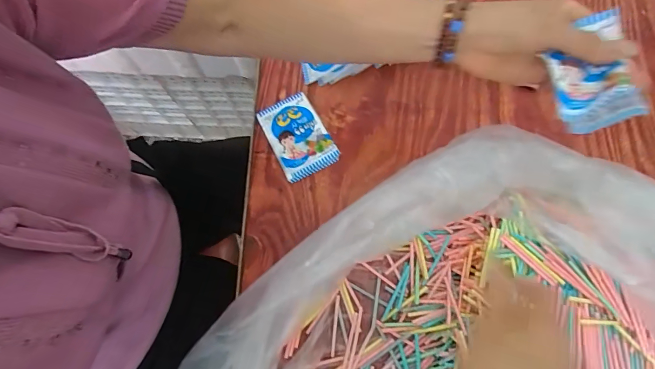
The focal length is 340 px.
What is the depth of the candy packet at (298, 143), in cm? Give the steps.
Edges: (280, 100), (317, 172)
Real span ≈ 10.4 cm
Apparent span = √((317 − 280)² + (172 − 100)²) = 81 px
Depth = focal length × real span ÷ apparent span = 340 × 10.4 ÷ 81 = 43.7 cm
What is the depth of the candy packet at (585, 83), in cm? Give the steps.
Edges: (576, 20), (609, 127)
Real span ≈ 7.9 cm
Apparent span = √((609 − 576)² + (127 − 20)²) = 112 px
Depth = focal length × real span ÷ apparent span = 340 × 7.9 ÷ 112 = 24.0 cm
